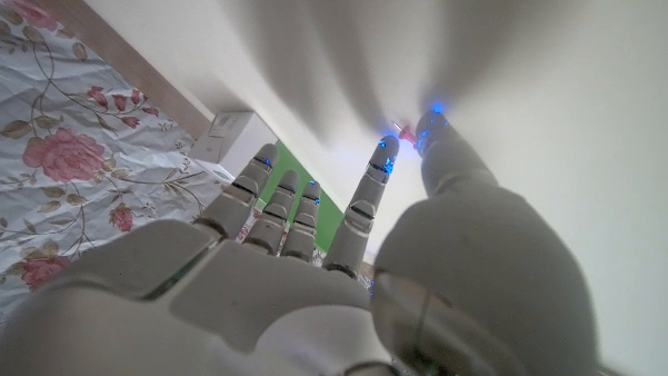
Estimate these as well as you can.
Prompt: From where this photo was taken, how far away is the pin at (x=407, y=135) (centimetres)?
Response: roughly 14.8 cm

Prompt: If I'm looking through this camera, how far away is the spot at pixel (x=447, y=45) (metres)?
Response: roughly 0.101 m

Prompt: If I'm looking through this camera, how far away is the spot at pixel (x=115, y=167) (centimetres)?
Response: roughly 43.6 cm

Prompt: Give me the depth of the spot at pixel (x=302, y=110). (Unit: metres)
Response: roughly 0.194 m

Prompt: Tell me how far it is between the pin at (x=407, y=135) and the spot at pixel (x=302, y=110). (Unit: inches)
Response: roughly 3.4 in

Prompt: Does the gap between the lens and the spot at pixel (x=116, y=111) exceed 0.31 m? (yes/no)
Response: yes

